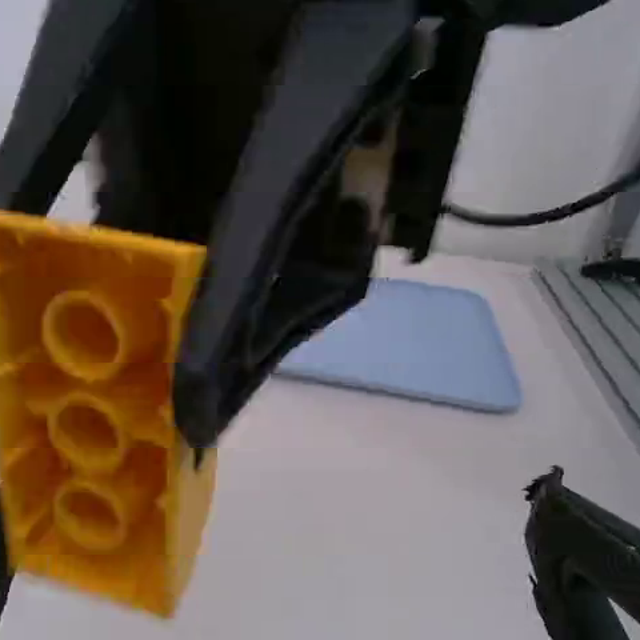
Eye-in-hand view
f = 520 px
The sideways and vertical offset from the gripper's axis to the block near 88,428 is 3.1cm left and 1.9cm up.
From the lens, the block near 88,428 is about 8.6cm away.
